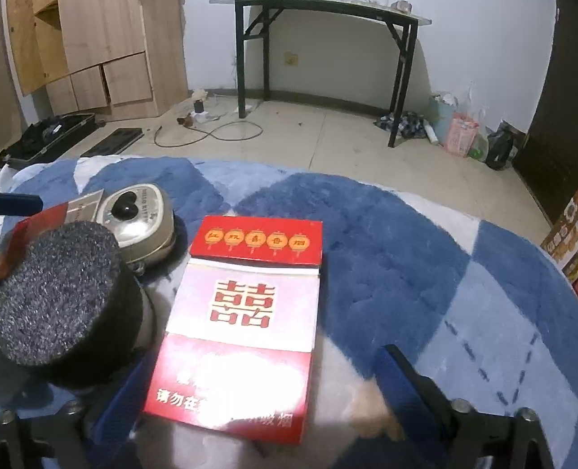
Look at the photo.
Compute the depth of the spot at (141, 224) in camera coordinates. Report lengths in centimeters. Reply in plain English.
Roughly 12.9 cm.

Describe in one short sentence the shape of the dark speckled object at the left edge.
It is a short, thick cylinder with a round flat face.

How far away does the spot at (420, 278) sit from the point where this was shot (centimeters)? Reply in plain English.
Around 13.5 cm.

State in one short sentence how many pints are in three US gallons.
There are 24 US pints in three US gallons.

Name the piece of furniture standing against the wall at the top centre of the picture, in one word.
Table

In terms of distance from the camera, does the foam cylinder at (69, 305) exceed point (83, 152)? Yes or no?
no

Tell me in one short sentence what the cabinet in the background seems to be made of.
The cabinet seems to be made of wood.

